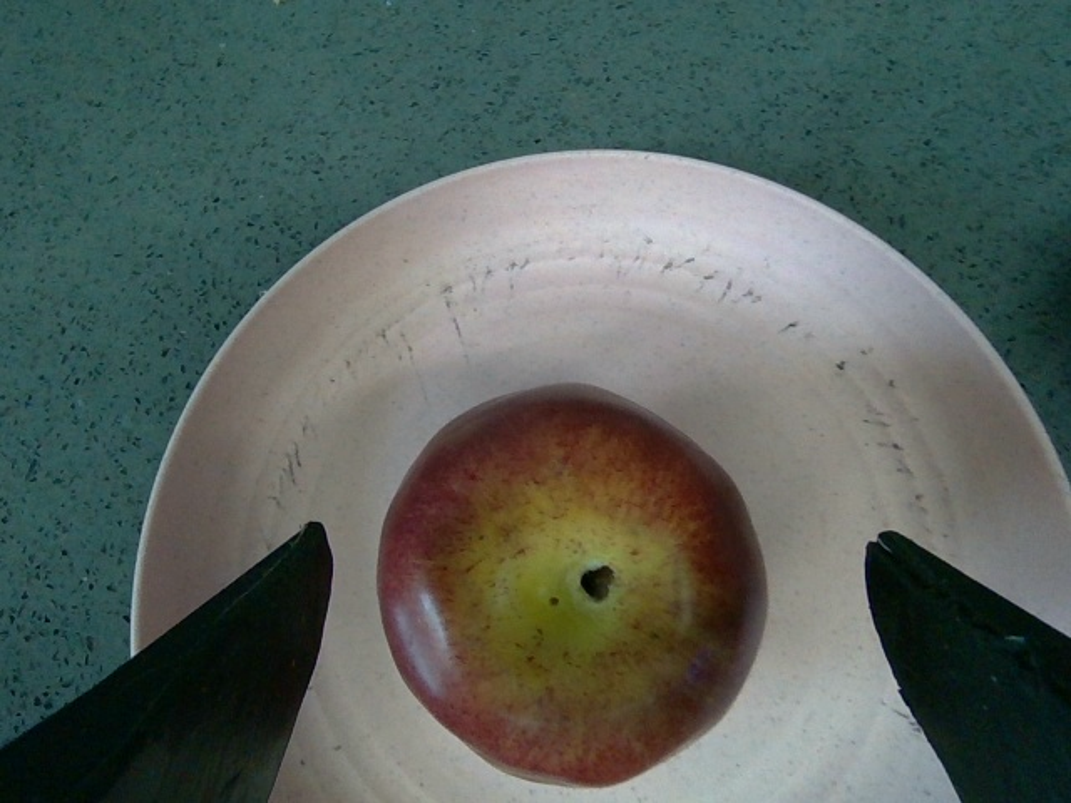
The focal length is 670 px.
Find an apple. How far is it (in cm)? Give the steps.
Location: (571, 576)
Opposite edges: (415, 463), (726, 708)
Size in pixels = √((726 − 415)² + (708 − 463)²) = 396 px
True size ≈ 7.0 cm
Depth = focal length × true size ÷ size in pixels = 670 × 7.0 ÷ 396 = 11.8 cm
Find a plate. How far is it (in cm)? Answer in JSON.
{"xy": [686, 285], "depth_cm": 20.3}
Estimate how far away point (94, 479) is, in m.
0.201
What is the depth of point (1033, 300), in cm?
20.2
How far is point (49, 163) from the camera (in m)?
0.249
